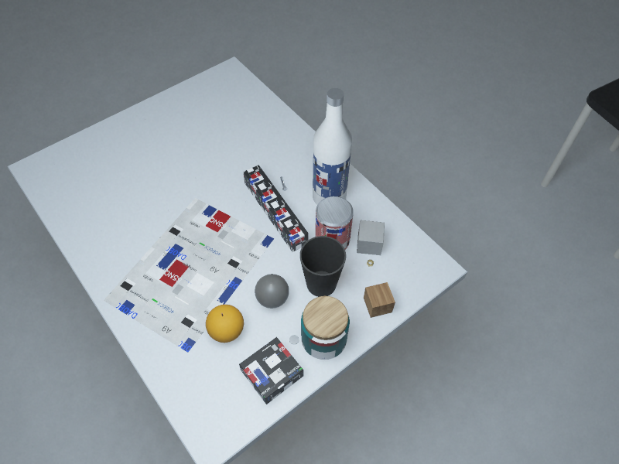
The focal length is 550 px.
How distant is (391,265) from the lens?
1141 mm

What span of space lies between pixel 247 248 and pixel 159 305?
21.0 cm

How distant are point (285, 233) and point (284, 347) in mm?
247

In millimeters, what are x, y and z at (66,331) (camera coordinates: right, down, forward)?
(-807, 331, 1839)

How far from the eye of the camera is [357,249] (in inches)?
45.03

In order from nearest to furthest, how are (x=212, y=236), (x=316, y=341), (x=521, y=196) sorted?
(x=316, y=341) → (x=212, y=236) → (x=521, y=196)

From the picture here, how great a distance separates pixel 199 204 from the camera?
1.224 m

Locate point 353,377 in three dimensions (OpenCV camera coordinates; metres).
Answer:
(0.142, 0.462, 1.759)

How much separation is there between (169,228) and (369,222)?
429 millimetres

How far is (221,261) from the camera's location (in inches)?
45.06

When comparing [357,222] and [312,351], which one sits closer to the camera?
[312,351]

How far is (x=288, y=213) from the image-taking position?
1.160 metres

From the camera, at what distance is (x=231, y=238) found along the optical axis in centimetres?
117.5

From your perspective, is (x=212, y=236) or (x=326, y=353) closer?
(x=326, y=353)

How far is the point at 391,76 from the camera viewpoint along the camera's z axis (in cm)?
254.1

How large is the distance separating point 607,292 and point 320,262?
1.319 meters

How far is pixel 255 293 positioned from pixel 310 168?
36.6 centimetres

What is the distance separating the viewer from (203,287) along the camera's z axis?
111.0cm

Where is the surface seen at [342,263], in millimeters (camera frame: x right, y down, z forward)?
(62, 59, 1040)

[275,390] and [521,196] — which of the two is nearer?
[275,390]

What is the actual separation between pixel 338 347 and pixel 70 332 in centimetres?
120.1

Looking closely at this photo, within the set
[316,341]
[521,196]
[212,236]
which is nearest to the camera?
[316,341]

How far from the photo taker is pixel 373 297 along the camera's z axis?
1050 mm
